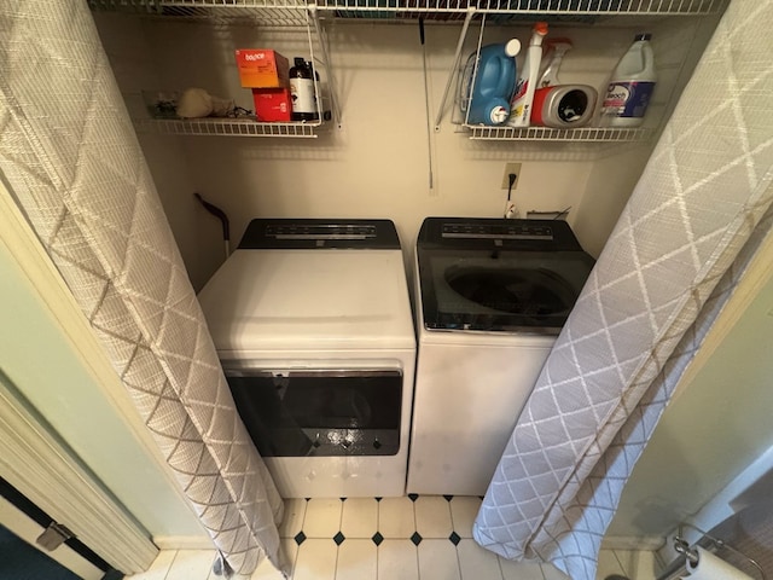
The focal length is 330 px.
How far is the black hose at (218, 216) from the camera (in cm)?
136.7
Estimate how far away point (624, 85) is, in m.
0.979
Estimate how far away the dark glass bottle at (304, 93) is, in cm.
97.4
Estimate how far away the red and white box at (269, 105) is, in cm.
97.6
